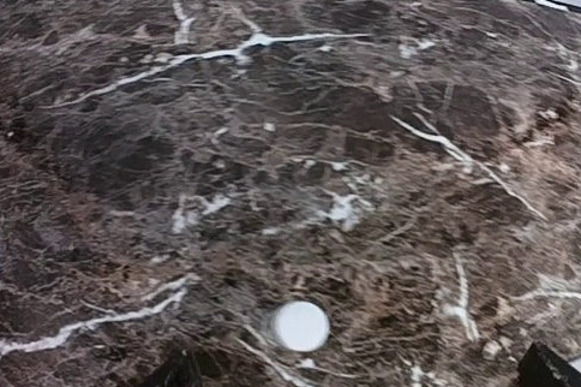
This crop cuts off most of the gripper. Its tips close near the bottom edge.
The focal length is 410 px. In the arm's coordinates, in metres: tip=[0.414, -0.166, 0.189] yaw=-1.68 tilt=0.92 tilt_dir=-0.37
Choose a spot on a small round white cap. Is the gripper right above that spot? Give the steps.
Small round white cap: pixel (299, 325)
Going straight down, the gripper lands at: (276, 355)
Gap right in the image: about -0.001 m
Gap up in the image: about 0.017 m
Image right, in the arm's axes = (cos(yaw), sin(yaw)) = (cos(-1.68), sin(-1.68)) = (-0.109, -0.994)
Image up, in the arm's axes = (-sin(yaw), cos(yaw)) = (0.994, -0.109)
Move = gap right * image right + gap up * image up = -0.001 * (-0.109, -0.994) + 0.017 * (0.994, -0.109) = (0.017, -0.001) m
Goal = tip + move = (0.414, -0.166) + (0.017, -0.001) = (0.431, -0.167) m
Length of the move = sqrt(0.017^2 + (-0.001)^2) = 0.017 m
Lined up (within 0.02 m)? 0.017 < 0.02, so yes
